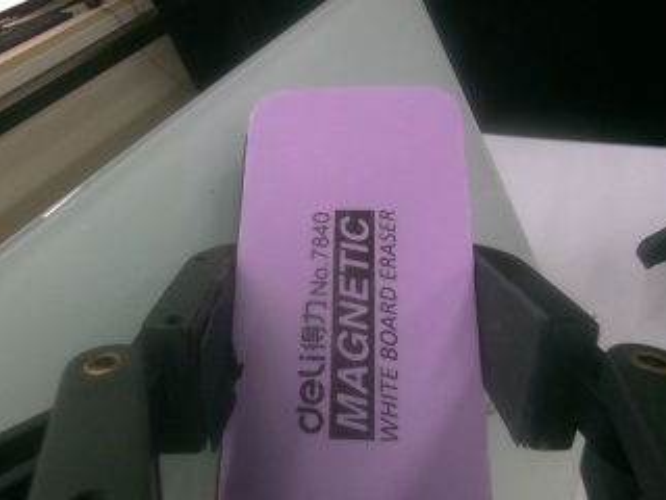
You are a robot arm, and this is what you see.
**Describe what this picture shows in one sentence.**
A purple Deli magnetic whiteboard eraser sits between the dark fingers of a gripper, above a pale, glassy surface.

**is the eraser at column 354, row 313 more distant from the lens than the white table at column 594, row 196
Return JSON.**
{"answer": false}

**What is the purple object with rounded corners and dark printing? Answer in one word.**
Eraser

**Does the surface at column 585, row 198 appear closer to the camera than the surface at column 619, row 282 in this picture? Return JSON.**
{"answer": false}

**How far is the spot at column 73, row 303 away from the surface at column 444, row 392 in cm? Return JSON.**
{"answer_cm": 8.4}

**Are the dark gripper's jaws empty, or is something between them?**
Something is between the gripper's jaws.

**What's the z-distance of the spot at column 73, row 303 from the camera in cm? Return JSON.**
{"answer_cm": 10.2}

